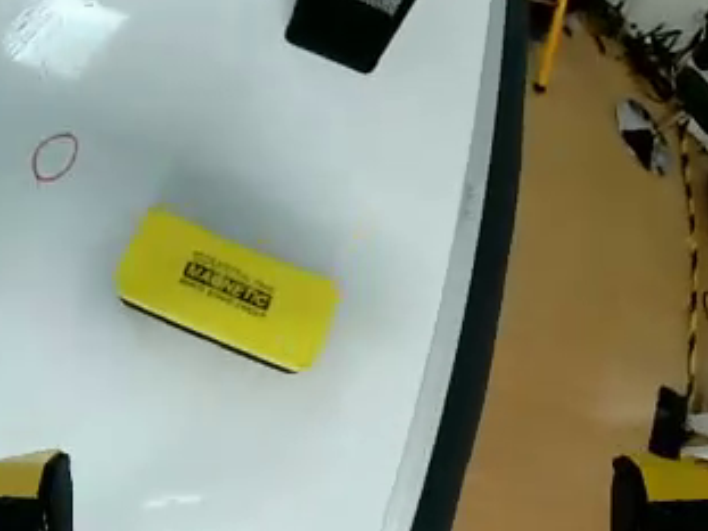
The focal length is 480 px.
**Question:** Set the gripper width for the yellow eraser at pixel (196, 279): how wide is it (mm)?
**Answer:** about 50 millimeters

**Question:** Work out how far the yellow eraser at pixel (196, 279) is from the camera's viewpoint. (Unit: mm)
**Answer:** about 228 millimeters

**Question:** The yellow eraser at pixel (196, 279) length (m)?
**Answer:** about 0.109 meters

